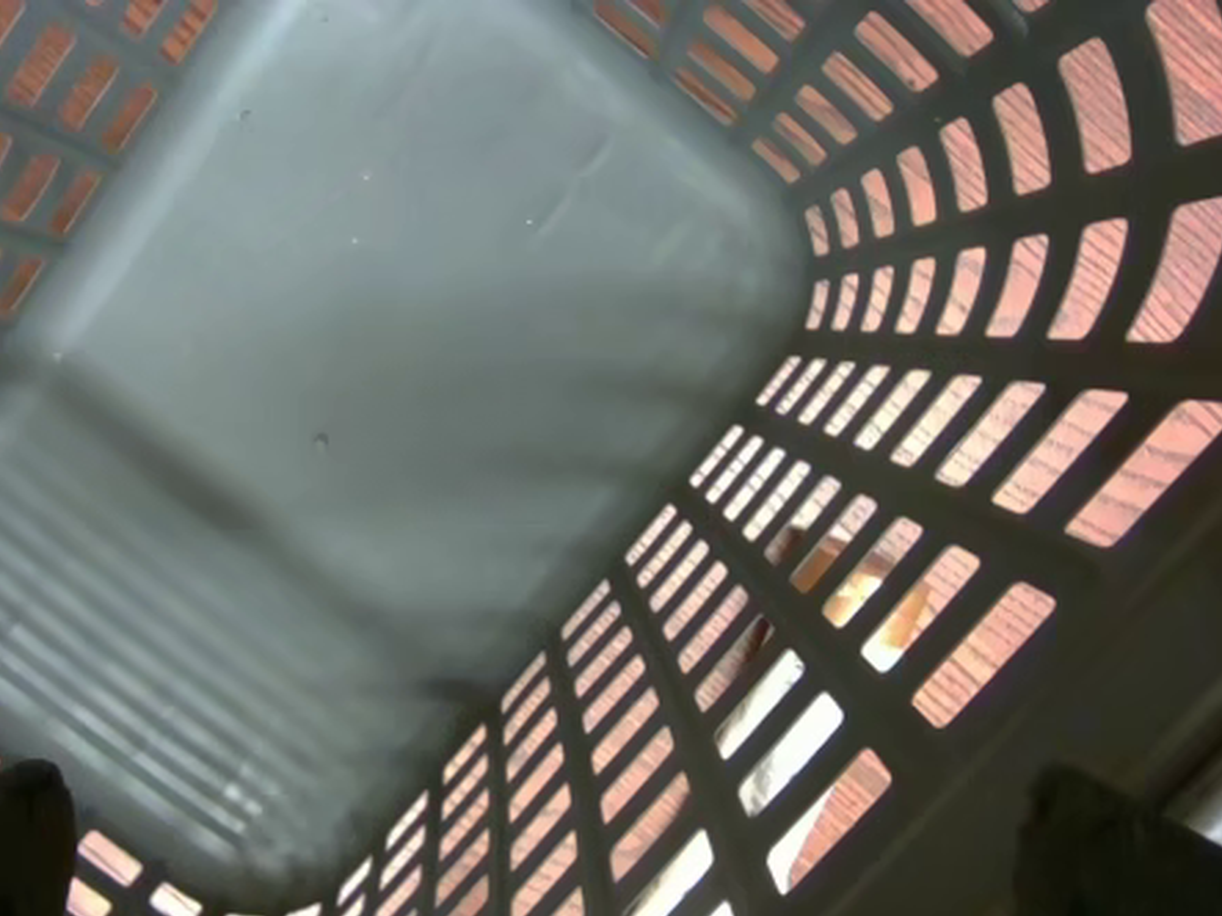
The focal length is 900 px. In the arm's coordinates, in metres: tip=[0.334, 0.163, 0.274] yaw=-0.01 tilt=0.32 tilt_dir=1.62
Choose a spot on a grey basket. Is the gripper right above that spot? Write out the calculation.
Grey basket: pixel (997, 547)
Going straight down, the gripper lands at: (541, 493)
Offset right in the picture ≈ 0.081 m
Offset up in the picture ≈ 0.018 m (measured in the arm's xy plane; from this camera angle, the point appears below the landing spot)
Picture right, in the arm's axes = (cos(yaw), sin(yaw)) = (cos(-0.01), sin(-0.01)) = (1.000, -0.010)
Picture up, in the arm's axes = (-sin(yaw), cos(yaw)) = (0.010, 1.000)
Move = offset right × picture right + offset up × picture up = 0.081 × (1.000, -0.010) + 0.018 × (0.010, 1.000) = (0.081, 0.017) m
New position = tip + move = (0.334, 0.163) + (0.081, 0.017) = (0.415, 0.180) m
Distance to move = √(0.081² + 0.017²) = 0.083 m
Lined up (within 0.02 m)? 0.083 ≥ 0.02, so no
